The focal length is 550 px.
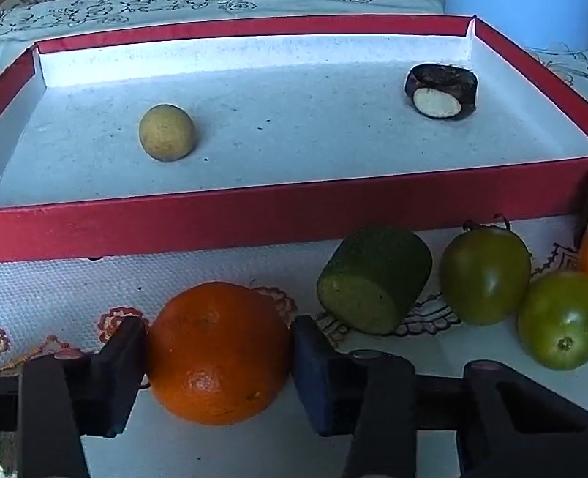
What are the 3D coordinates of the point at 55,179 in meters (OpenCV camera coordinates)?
(-0.118, -0.029, 0.254)

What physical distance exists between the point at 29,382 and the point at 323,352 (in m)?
0.060

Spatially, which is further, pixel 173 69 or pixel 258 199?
pixel 173 69

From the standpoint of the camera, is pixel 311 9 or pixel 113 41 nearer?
pixel 113 41

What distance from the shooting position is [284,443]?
0.508ft

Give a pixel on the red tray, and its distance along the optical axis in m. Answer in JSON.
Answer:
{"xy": [259, 216], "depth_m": 0.205}

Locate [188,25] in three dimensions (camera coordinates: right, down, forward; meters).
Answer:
(-0.067, -0.140, 0.337)

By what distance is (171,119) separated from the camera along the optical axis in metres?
0.254

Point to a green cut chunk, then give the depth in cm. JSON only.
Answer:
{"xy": [373, 278], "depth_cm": 17.1}

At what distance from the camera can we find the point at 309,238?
0.220 metres

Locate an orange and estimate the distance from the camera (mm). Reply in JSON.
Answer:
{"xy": [219, 354], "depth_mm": 134}

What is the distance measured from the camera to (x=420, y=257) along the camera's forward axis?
18.5 centimetres

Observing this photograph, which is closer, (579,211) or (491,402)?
(491,402)

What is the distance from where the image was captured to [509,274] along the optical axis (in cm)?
17.8

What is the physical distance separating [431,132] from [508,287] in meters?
0.136

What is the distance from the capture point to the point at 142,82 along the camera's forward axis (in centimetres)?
33.9

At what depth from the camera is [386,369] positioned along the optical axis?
10.0cm

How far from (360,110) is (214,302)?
0.656 ft

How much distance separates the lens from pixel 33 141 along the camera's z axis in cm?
28.2

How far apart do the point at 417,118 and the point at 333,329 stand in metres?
0.160

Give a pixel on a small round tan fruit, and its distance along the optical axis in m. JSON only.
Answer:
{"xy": [167, 132], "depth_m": 0.252}
